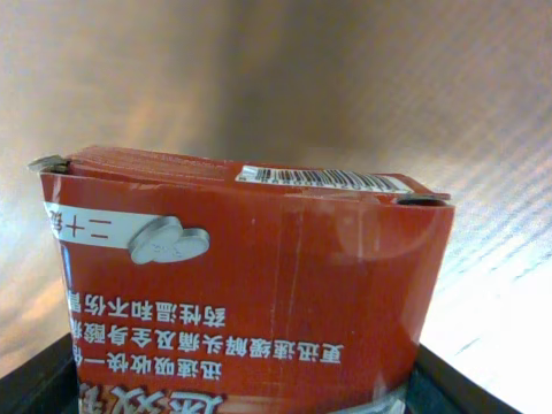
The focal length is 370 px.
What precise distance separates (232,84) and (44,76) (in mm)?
118

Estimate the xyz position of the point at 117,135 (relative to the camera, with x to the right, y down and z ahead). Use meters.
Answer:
(-0.084, -0.038, 0.190)

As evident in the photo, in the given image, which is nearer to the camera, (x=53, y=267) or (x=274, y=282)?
(x=274, y=282)

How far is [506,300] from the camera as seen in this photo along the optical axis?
0.15m

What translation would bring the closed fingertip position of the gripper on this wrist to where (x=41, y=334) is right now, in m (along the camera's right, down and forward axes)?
(-0.161, 0.059, 0.161)

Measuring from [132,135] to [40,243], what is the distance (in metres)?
0.11

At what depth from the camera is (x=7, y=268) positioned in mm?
251

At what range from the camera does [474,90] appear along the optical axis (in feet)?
0.45

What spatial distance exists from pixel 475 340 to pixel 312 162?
3.84 inches

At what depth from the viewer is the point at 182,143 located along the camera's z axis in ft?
0.59

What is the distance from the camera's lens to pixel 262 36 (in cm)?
15.4

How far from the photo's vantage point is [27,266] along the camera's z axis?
0.24 metres

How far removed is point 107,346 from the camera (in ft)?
0.20

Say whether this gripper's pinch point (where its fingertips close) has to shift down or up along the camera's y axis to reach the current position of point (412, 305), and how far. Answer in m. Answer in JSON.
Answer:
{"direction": "up", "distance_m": 0.018}

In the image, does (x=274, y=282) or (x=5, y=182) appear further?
(x=5, y=182)

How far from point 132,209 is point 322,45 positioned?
12.0 cm

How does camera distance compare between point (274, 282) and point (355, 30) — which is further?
point (355, 30)

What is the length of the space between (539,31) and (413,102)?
0.04 meters

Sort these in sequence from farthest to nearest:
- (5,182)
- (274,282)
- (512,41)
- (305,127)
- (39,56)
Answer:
(5,182) > (39,56) > (305,127) > (512,41) > (274,282)

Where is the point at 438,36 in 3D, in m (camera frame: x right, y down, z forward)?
(0.056, -0.060, 0.135)

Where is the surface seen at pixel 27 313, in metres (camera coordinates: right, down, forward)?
(-0.183, 0.078, 0.256)

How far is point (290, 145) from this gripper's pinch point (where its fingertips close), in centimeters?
9.2

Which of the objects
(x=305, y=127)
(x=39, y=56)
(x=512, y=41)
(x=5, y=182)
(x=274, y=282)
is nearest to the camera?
(x=274, y=282)

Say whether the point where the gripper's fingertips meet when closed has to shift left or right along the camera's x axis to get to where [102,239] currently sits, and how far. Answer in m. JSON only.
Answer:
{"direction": "left", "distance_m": 0.017}

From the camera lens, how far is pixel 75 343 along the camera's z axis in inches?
2.38

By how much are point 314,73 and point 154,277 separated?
0.12m

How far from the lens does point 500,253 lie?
147 mm
